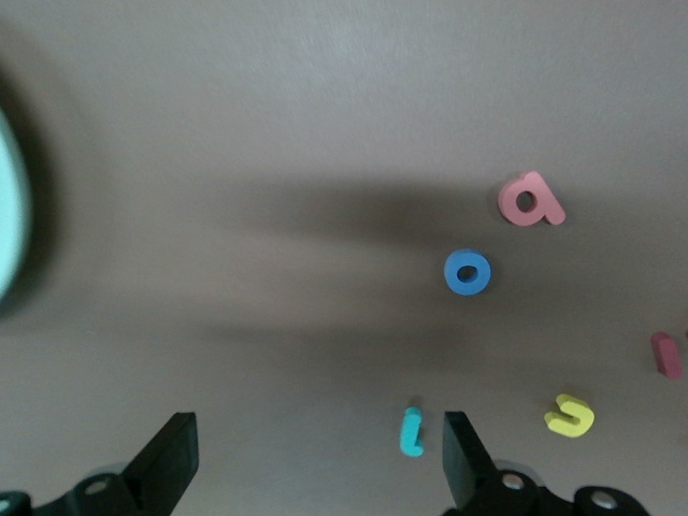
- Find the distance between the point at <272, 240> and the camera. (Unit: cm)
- Approximately 23.5 cm.
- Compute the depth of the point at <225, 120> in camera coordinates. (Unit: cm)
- Approximately 21.6 cm.
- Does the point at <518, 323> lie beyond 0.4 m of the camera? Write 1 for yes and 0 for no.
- 0
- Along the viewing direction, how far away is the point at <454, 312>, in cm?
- Approximately 24.3 cm.
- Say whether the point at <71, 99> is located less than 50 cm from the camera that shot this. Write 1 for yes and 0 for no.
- 1
